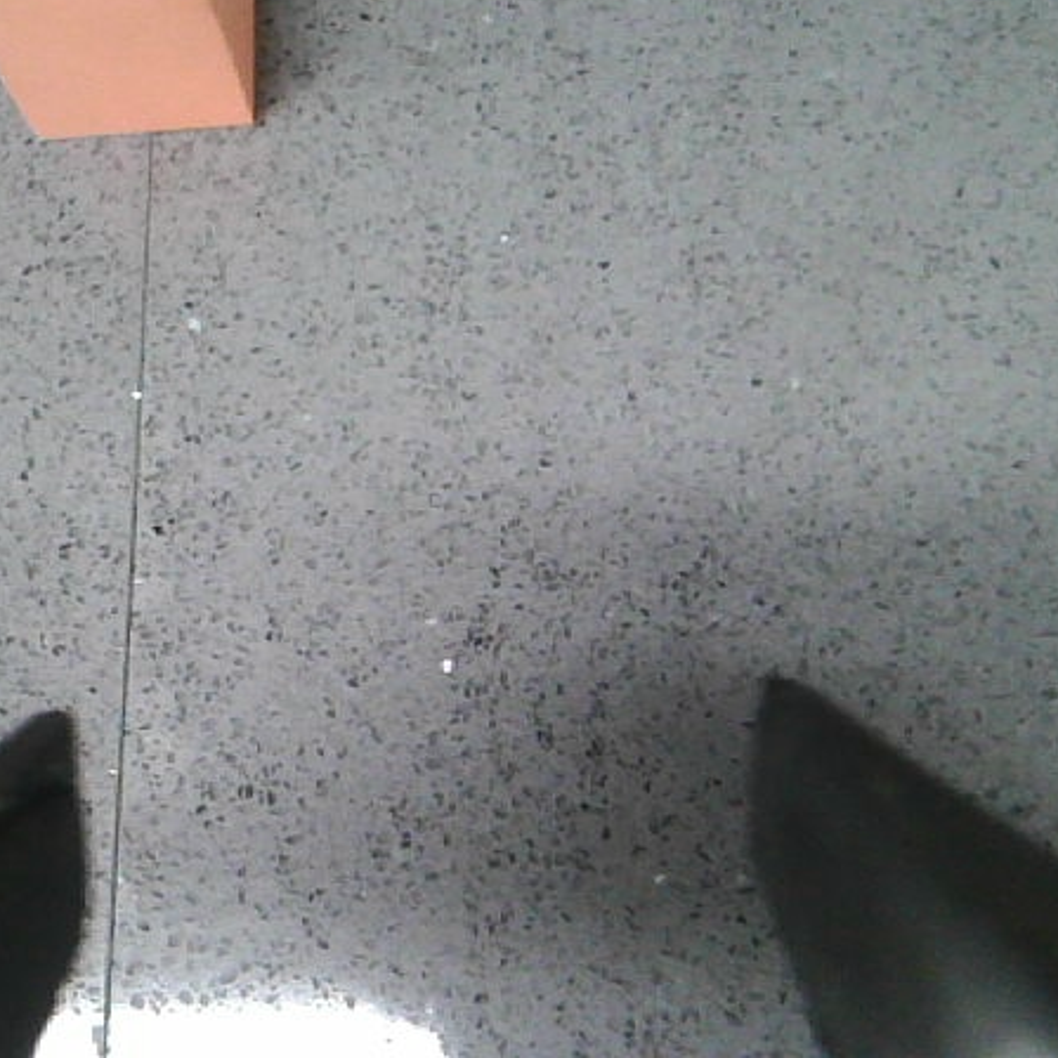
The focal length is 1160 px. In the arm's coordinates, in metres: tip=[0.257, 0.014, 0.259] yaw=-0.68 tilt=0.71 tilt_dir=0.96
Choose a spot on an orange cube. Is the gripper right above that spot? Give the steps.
Orange cube: pixel (114, 29)
Going straight down, the gripper lands at: (474, 842)
Error right in the image: about -0.078 m
Error up in the image: about 0.187 m
Image right, in the arm's axes = (cos(yaw), sin(yaw)) = (cos(-0.68), sin(-0.68)) = (0.778, -0.629)
Image up, in the arm's axes = (-sin(yaw), cos(yaw)) = (0.629, 0.778)
Move = error right * image right + error up * image up = -0.078 * (0.778, -0.629) + 0.187 * (0.629, 0.778) = (0.057, 0.195) m
Target = tip + move = (0.257, 0.014) + (0.057, 0.195) = (0.314, 0.209) m
Distance to move = sqrt(0.057^2 + 0.195^2) = 0.203 m
Lined up (within 0.02 m)? 0.203 >= 0.02, so no
